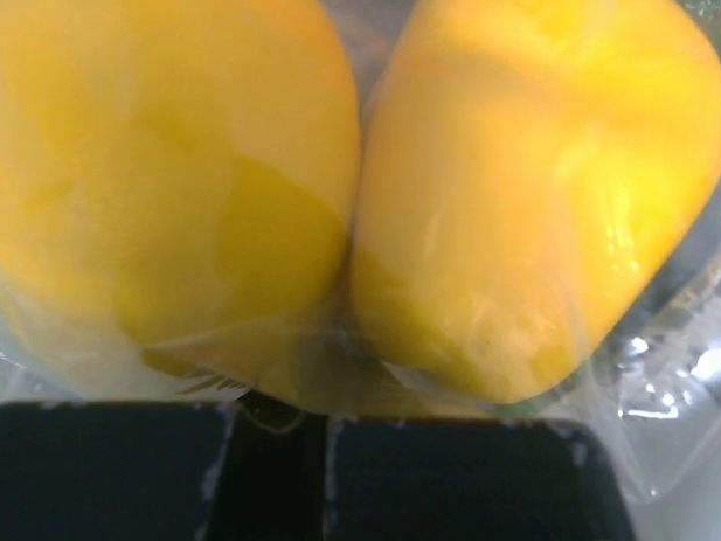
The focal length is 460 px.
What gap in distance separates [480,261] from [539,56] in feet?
0.138

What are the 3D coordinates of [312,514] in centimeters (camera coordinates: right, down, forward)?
(-0.7, 3.4, 6.3)

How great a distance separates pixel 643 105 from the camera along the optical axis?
9.2cm

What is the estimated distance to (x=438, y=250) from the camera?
9.2 centimetres

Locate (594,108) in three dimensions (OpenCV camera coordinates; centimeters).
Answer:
(4.7, -3.3, 9.2)

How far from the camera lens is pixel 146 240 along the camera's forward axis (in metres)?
0.086

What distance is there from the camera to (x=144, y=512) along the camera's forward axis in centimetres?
2.9

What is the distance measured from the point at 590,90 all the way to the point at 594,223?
0.088ft

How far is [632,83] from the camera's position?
9.2 centimetres

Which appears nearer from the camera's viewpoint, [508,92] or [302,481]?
[302,481]

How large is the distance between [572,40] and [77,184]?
0.099 m

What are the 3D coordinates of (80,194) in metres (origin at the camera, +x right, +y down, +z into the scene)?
(-0.051, -0.014, 0.083)

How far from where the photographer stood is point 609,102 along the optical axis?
0.092 m

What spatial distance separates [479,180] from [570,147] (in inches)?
0.79

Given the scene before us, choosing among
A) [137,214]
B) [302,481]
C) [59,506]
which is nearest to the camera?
[59,506]

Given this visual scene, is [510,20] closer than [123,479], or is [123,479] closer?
[123,479]

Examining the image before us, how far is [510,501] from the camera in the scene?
0.029 metres

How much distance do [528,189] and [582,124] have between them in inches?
0.68

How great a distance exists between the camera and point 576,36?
0.091 meters

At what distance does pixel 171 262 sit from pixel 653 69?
10.4 centimetres

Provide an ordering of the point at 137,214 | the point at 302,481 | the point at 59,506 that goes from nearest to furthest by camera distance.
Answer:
the point at 59,506
the point at 302,481
the point at 137,214

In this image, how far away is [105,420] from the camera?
33 millimetres

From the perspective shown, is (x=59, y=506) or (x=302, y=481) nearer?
(x=59, y=506)
